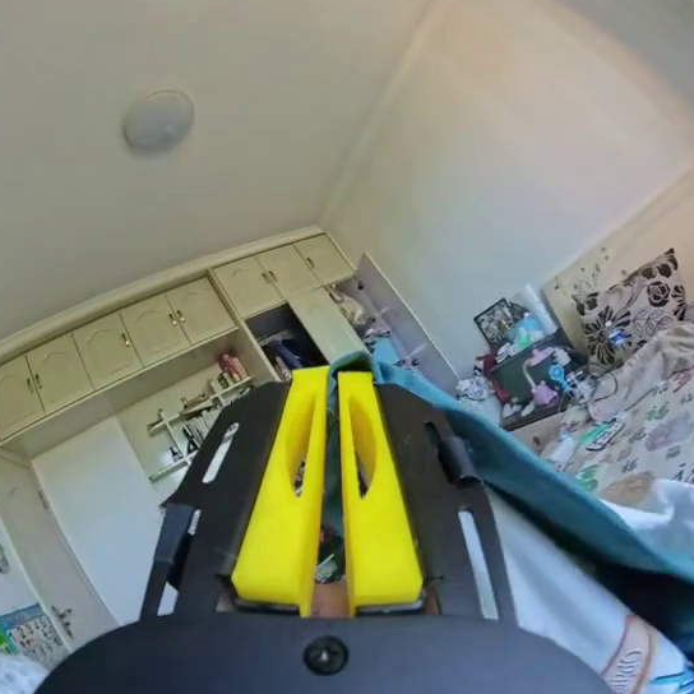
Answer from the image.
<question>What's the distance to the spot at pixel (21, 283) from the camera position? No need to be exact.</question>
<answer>203 cm, roughly.</answer>
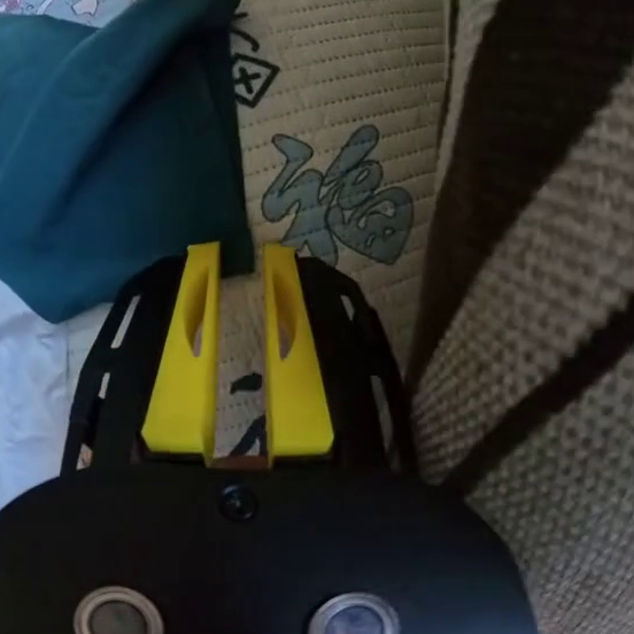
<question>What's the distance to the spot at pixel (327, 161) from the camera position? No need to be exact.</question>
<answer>19 cm, roughly.</answer>
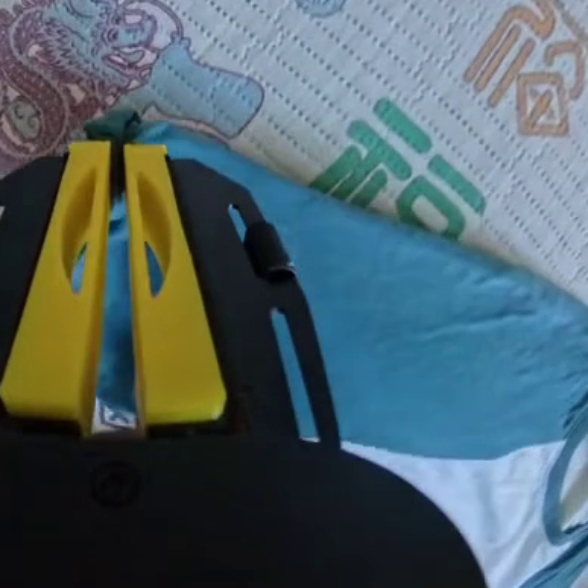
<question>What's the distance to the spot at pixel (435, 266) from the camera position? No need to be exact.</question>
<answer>27 cm, roughly.</answer>
